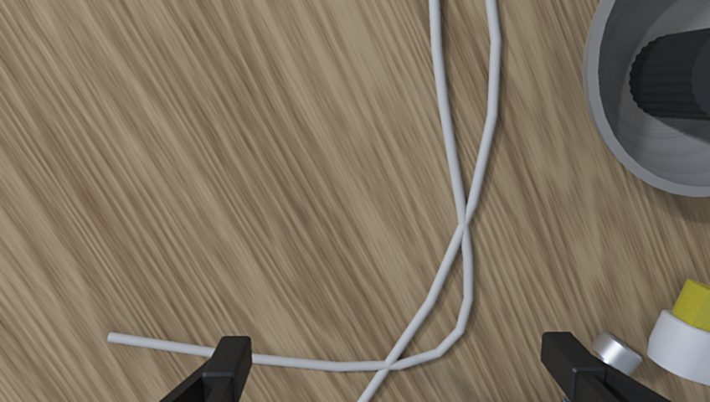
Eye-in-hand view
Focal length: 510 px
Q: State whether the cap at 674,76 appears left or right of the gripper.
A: right
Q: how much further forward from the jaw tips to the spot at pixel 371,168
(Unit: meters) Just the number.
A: 0.068
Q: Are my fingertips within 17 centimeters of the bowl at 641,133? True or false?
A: true
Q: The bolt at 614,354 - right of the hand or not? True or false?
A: true
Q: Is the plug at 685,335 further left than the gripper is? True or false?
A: false
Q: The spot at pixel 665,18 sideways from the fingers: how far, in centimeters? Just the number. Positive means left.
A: -9.0
